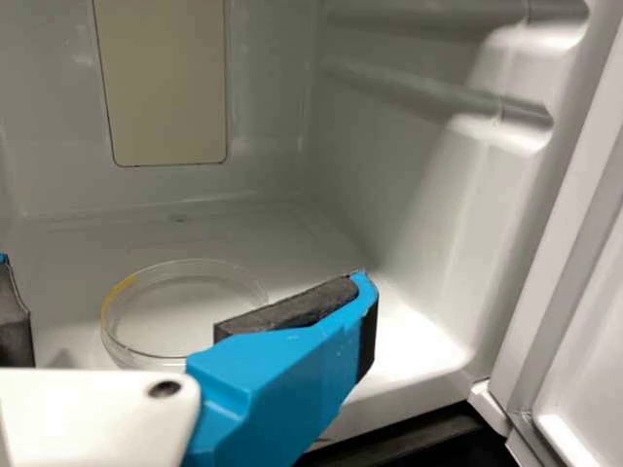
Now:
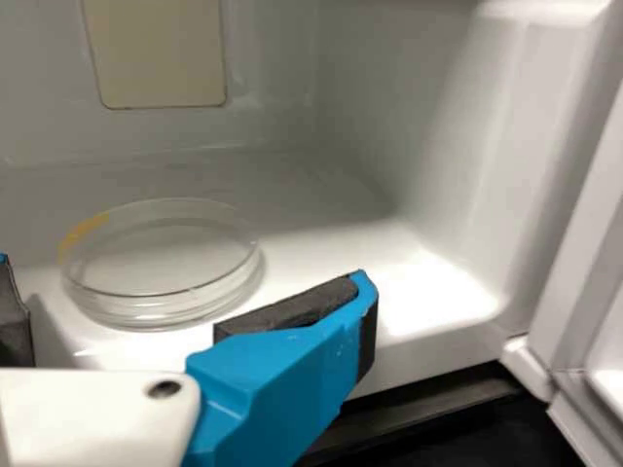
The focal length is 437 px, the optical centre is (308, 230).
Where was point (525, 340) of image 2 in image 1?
[487, 384]
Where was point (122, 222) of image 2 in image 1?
[145, 280]
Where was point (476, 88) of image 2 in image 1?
[448, 182]
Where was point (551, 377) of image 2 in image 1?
[507, 417]
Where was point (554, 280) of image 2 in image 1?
[509, 340]
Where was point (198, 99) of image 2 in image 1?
[201, 157]
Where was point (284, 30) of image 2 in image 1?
[280, 99]
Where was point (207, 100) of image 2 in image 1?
[209, 158]
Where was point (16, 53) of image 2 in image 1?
[38, 118]
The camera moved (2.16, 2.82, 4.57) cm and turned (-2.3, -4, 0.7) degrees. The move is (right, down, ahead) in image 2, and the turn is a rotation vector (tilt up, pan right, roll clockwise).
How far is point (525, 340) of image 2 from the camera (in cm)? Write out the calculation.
In image 1: (487, 384)
Lens distortion: small
Corrected for the turn = (487, 384) rotated by (2.3, 4, -0.7) degrees = (523, 367)
Parallax in y = 367 - 340 = 27 px
Pixels from centre = 367 - 230 = 137 px
Depth = (focal length * move down - pixels from centre * move ahead) / parallax = (437 * 2.82 - 137 * 4.57) / 27 = (1232.34 - 626.09) / 27 = 606.25 / 27 = 22.5 cm
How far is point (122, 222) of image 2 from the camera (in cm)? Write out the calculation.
In image 1: (145, 280)
Lens distortion: small
Corrected for the turn = (145, 280) rotated by (2.3, 4, -0.7) degrees = (180, 263)
Parallax in x = 180 - 122 = 58 px
Pixels from centre = 180 - 308 = -128 px
Depth = (focal length * move right - pixels from centre * move ahead) / parallax = (437 * 2.16 - (-128) * 4.57) / 58 = (943.92 - (-584.96)) / 58 = 1528.88 / 58 = 26.4 cm
